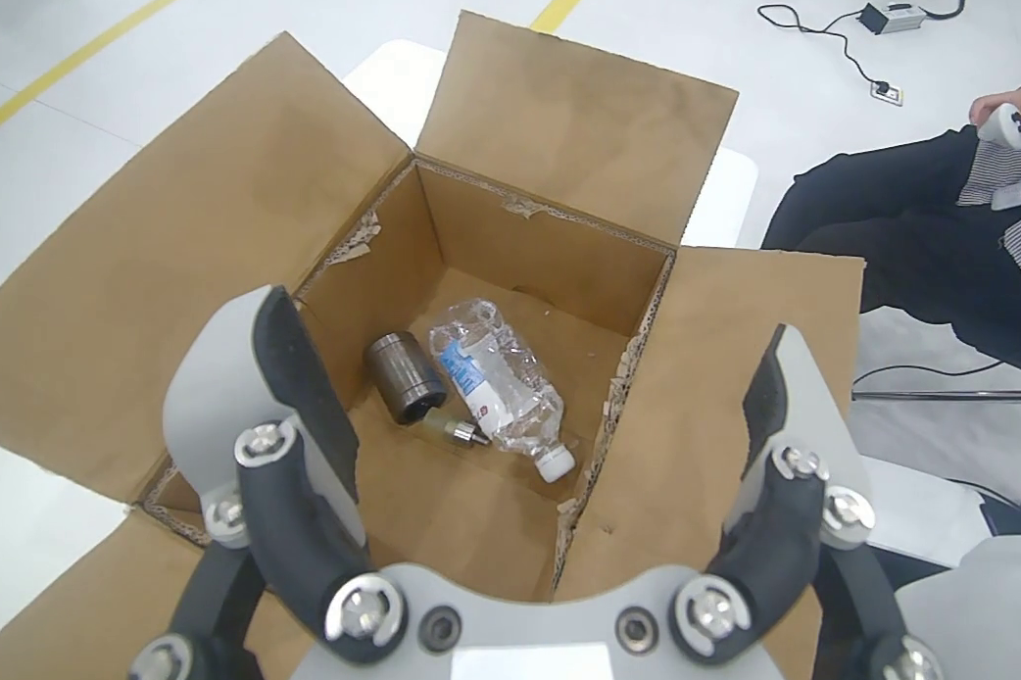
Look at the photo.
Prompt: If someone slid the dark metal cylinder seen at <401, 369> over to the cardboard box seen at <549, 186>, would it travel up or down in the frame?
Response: Up.

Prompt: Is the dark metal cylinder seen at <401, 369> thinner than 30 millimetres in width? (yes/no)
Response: No.

